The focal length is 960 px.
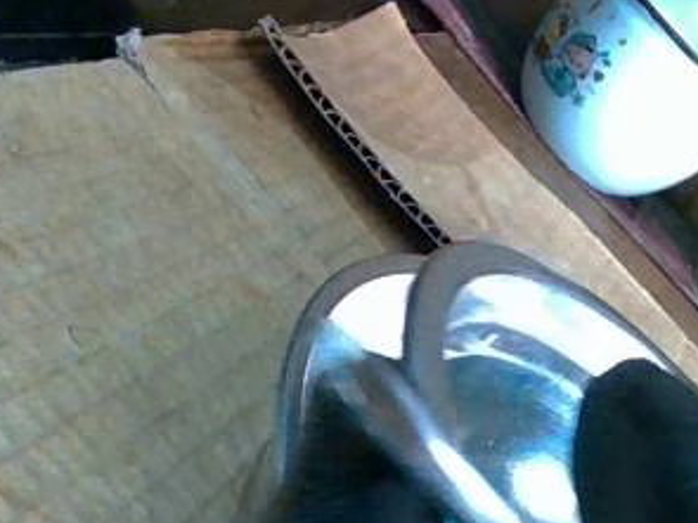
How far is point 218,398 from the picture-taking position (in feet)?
0.594

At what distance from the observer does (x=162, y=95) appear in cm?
24.2

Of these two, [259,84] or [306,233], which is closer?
[306,233]

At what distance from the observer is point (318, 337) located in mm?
147

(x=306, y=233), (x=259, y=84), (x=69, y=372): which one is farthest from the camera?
(x=259, y=84)

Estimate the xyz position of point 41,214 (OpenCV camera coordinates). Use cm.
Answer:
(-5.6, -0.8, 18.2)

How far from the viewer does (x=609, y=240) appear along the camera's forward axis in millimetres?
452

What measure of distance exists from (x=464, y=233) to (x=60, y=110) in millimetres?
138

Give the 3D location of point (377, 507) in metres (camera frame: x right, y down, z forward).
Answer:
(0.002, 0.019, 0.075)

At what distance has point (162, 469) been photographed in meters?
0.159

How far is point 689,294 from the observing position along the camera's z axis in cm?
49.3

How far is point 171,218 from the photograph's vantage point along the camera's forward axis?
211mm

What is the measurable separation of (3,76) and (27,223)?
0.041 m

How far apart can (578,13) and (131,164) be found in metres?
0.322

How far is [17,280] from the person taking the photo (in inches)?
6.51

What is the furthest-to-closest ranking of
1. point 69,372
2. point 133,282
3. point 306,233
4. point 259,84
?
1. point 259,84
2. point 306,233
3. point 133,282
4. point 69,372

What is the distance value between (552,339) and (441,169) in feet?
0.524

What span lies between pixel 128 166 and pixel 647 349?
0.116 meters

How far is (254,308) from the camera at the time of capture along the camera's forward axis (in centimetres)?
20.9

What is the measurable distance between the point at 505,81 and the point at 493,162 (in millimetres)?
147

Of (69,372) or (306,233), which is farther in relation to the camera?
(306,233)

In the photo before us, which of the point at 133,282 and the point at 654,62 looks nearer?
the point at 133,282

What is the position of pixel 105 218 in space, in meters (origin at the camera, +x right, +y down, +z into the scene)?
(-0.047, -0.008, 0.194)
